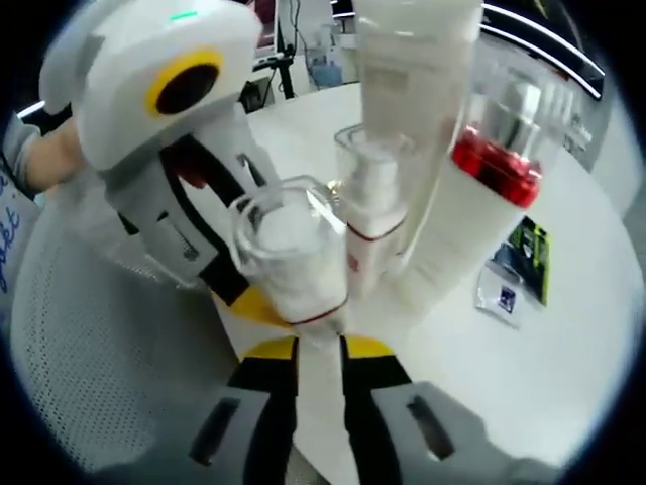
| far object the spot at [223, 349] vs the spot at [427, 267] | The spot at [223, 349]. |
| far object the spot at [189, 331] vs the spot at [373, 203] | The spot at [189, 331]. |
| far object the spot at [294, 109] vs the spot at [228, 116] | The spot at [294, 109]. |
